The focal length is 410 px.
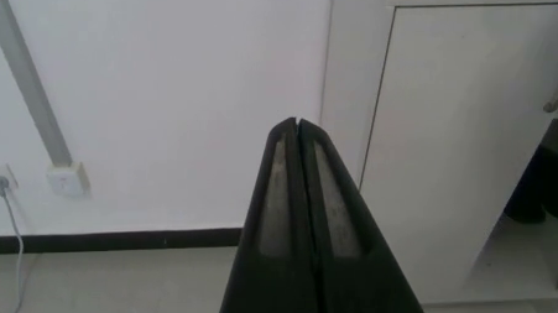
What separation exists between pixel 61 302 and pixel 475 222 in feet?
2.83

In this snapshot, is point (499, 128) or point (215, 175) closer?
point (499, 128)

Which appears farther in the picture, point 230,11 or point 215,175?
point 215,175

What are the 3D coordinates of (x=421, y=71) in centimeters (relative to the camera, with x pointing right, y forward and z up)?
(14.6, 42.3, 8.8)

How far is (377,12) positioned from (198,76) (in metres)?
0.38

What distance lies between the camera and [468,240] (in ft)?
2.14

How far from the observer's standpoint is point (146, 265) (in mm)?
962

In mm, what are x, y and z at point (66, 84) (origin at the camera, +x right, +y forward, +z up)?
(-371, 691, 125)

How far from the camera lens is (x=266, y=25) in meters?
0.65

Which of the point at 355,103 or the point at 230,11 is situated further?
the point at 230,11

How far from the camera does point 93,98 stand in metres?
0.71

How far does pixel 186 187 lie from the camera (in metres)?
0.88

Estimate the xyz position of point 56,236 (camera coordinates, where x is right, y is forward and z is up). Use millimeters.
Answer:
(-529, 944, -191)

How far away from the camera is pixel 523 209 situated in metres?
0.68

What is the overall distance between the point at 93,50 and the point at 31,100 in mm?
150

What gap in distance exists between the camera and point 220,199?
0.91m

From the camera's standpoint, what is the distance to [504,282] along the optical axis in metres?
0.82

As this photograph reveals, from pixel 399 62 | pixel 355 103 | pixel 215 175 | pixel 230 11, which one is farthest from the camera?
pixel 215 175

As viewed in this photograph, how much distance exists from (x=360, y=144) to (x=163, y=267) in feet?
2.15

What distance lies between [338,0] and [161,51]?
0.976 ft

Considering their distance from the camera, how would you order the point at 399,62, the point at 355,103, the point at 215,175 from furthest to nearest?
the point at 215,175 → the point at 355,103 → the point at 399,62

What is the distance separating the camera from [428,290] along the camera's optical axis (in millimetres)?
746

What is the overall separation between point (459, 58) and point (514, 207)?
386mm
